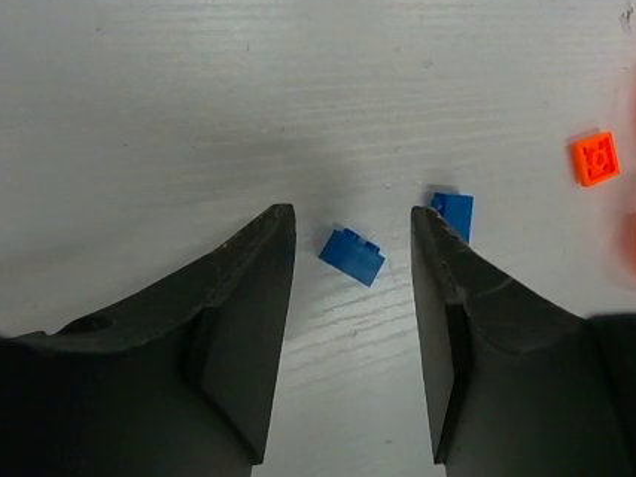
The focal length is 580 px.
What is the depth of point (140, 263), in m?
0.151
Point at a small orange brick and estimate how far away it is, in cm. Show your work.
Location: (593, 154)
Edges: (589, 137), (600, 180)
Size in pixels = √((600 - 589)² + (180 - 137)²) = 44 px
Real size ≈ 1.6 cm
Depth = focal length × real size / size in pixels = 580 × 1.6 / 44 = 21.1 cm
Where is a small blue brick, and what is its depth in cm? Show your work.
Location: (352, 254)
Edges: (329, 240), (377, 269)
Size in pixels = √((377 - 329)² + (269 - 240)²) = 56 px
Real size ≈ 1.7 cm
Depth = focal length × real size / size in pixels = 580 × 1.7 / 56 = 17.6 cm
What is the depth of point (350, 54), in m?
0.173
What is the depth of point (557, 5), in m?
0.202
